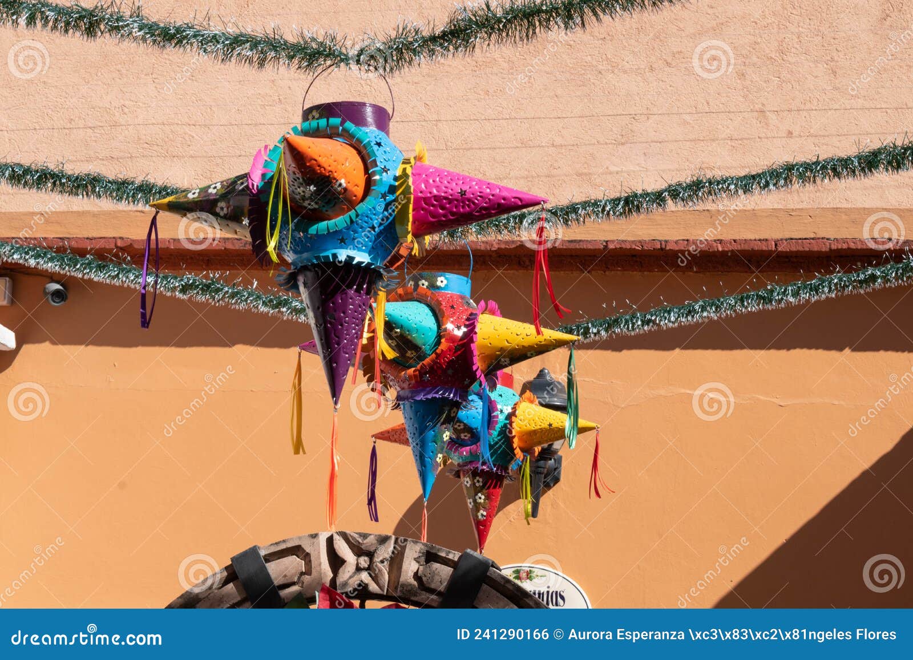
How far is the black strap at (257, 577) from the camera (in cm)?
277.5
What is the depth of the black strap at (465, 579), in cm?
275.0
